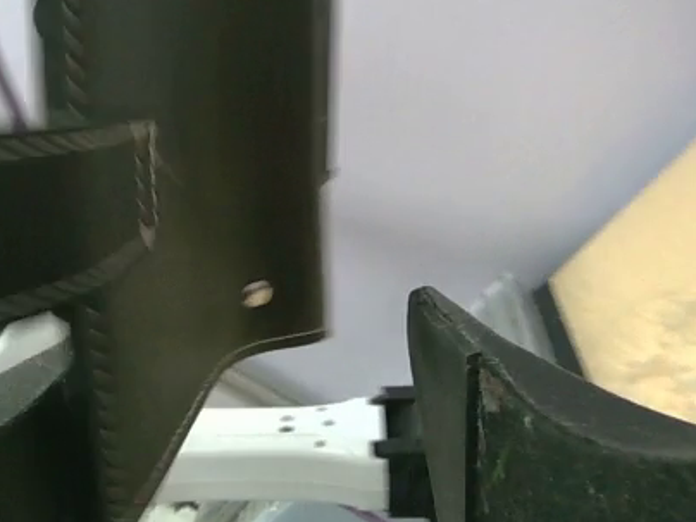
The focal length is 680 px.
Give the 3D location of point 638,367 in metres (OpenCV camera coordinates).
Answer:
(0.219, 0.080, 0.538)

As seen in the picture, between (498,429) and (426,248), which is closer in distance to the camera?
(498,429)

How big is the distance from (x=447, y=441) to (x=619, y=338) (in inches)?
19.52

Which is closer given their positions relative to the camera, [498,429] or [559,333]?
[498,429]

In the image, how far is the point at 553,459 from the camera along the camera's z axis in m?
0.074

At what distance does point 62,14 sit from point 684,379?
0.503 meters

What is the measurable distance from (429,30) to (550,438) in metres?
0.592

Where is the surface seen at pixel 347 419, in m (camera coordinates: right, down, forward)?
(-0.002, 0.110, 0.478)

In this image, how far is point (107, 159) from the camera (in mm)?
94

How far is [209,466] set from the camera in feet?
1.519

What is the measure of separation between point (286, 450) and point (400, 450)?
76 mm

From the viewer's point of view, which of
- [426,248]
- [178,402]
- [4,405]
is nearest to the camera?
[4,405]

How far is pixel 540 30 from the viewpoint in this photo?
617 millimetres

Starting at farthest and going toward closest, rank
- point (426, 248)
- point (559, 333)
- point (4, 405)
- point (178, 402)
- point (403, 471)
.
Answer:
point (426, 248) → point (559, 333) → point (403, 471) → point (178, 402) → point (4, 405)

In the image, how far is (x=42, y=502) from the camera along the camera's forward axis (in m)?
0.082

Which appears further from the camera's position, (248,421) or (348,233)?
(348,233)

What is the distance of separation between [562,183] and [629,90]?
0.107m

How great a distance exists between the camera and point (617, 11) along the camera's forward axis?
606 mm

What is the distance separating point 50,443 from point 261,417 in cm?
41.0

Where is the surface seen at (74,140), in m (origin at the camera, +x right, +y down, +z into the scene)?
(-0.037, -0.016, 0.087)

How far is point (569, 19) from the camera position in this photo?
61.1cm

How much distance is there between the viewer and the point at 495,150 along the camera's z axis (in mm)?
680

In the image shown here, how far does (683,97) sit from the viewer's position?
645 millimetres
